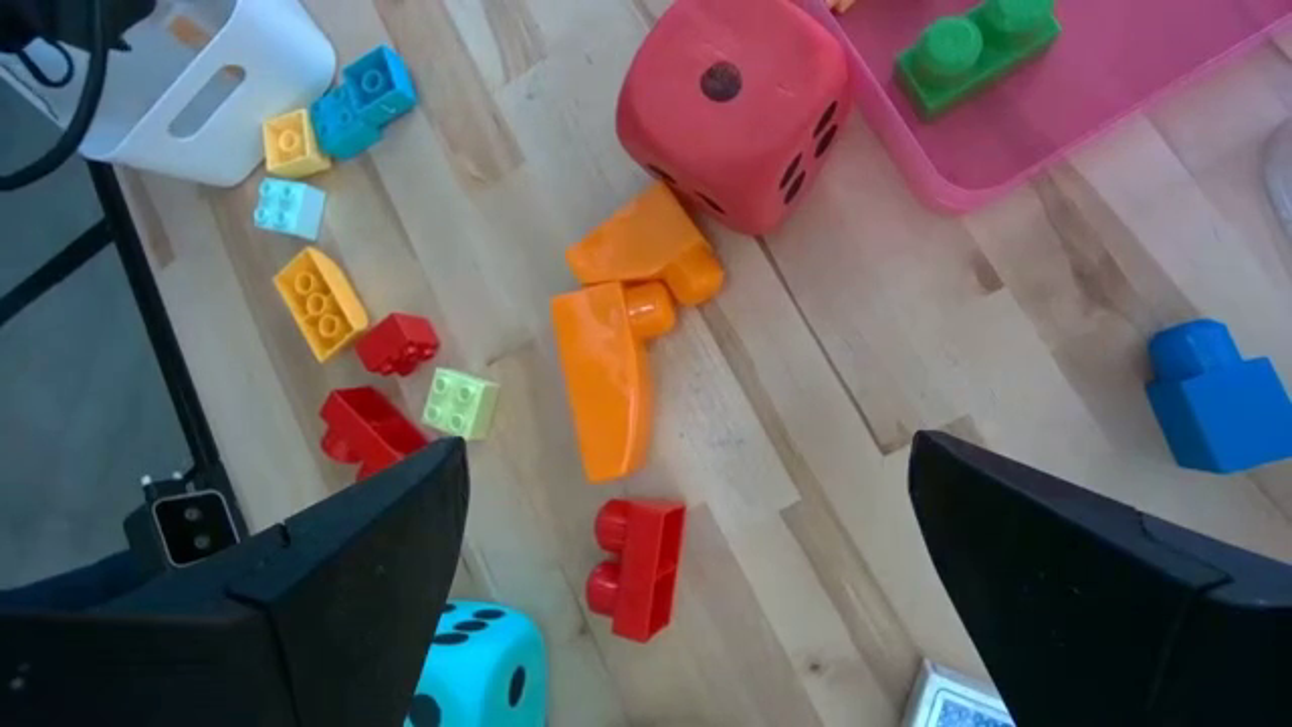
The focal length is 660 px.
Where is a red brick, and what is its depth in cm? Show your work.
Location: (636, 562)
Opposite edges: (624, 637), (643, 499)
Size in the image = √((643 − 624)² + (637 − 499)²) = 139 px
Physical size ≈ 6.6 cm
Distance from the camera = focal length × physical size ÷ size in the image = 660 × 6.6 ÷ 139 = 31.3 cm
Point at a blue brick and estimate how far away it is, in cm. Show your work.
Location: (1216, 394)
Opposite edges: (1197, 320), (1240, 472)
Size in the image = √((1240 − 1197)² + (472 − 320)²) = 158 px
Physical size ≈ 6.0 cm
Distance from the camera = focal length × physical size ÷ size in the image = 660 × 6.0 ÷ 158 = 25.1 cm
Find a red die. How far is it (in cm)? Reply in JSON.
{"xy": [731, 97], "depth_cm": 26.6}
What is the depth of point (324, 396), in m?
0.407
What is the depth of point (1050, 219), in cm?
30.1
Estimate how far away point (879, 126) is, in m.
0.324
